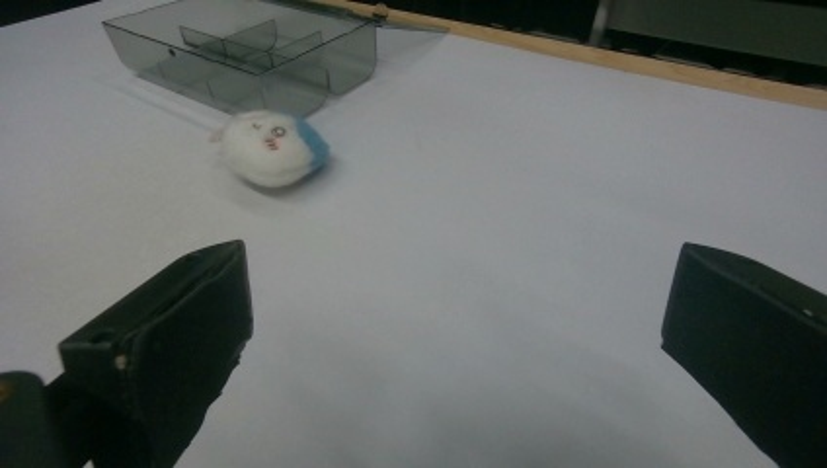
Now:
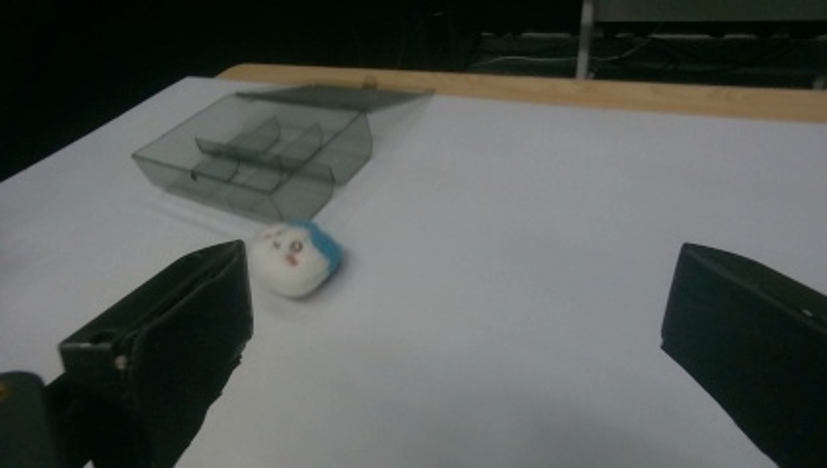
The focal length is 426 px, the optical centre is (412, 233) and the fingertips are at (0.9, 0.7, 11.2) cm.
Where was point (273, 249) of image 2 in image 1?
[252, 130]
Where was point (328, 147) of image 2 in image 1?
[329, 45]
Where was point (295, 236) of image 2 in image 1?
[279, 122]
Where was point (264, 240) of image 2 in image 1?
[242, 121]
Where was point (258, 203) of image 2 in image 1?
[243, 99]
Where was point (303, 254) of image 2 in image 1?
[285, 140]
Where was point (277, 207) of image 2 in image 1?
[264, 101]
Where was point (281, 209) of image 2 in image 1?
[268, 103]
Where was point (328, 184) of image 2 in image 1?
[322, 92]
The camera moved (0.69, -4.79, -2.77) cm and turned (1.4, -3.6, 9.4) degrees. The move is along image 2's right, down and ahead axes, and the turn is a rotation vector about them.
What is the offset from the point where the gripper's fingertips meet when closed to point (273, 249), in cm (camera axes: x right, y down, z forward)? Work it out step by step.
Match in image 1: (252, 130)
Lens distortion: small
Corrected for the turn = (252, 130) rotated by (-1.4, 3.6, -9.4) degrees = (269, 168)
Parallax in y = 168 - 249 = -81 px
Pixels from centre = 168 - 233 = -65 px
Depth = (focal length * move down - pixels from centre * move ahead) / parallax = (426 * (-4.79) - (-65) * (-2.77)) / (-81) = (-2040.54 - 180.05) / (-81) = -2220.59 / (-81) = 27.4 cm
Right of the camera = (x - centre x) * depth / focal length = (273 - 412) * 27.4 / 426 = -8.9 cm
Down from the camera = (y - centre y) * depth / focal length = (249 - 233) * 27.4 / 426 = 1.0 cm
Offset = (right, down, depth) - fingertips = (-8.9, 1.0, 27.4) - (0.9, 0.7, 11.2) = (-9.8, 0.3, 16.2) cm
Would closing now pinch that exact spot? no
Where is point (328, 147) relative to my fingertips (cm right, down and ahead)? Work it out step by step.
Match in image 1: (329, 45)
Lens distortion: small
Corrected for the turn = (329, 45) rotated by (-1.4, 3.6, -9.4) degrees = (329, 73)
Parallax in y = 73 - 147 = -74 px
Pixels from centre = 73 - 233 = -160 px
Depth = (focal length * move down - pixels from centre * move ahead) / parallax = (426 * (-4.79) - (-160) * (-2.77)) / (-74) = (-2040.54 - 443.2) / (-74) = -2483.74 / (-74) = 33.6 cm
Right of the camera = (x - centre x) * depth / focal length = (328 - 412) * 33.6 / 426 = -6.6 cm
Down from the camera = (y - centre y) * depth / focal length = (147 - 233) * 33.6 / 426 = -6.8 cm
Offset = (right, down, depth) - fingertips = (-6.6, -6.8, 33.6) - (0.9, 0.7, 11.2) = (-7.5, -7.5, 22.4) cm
Would closing now pinch that exact spot? no
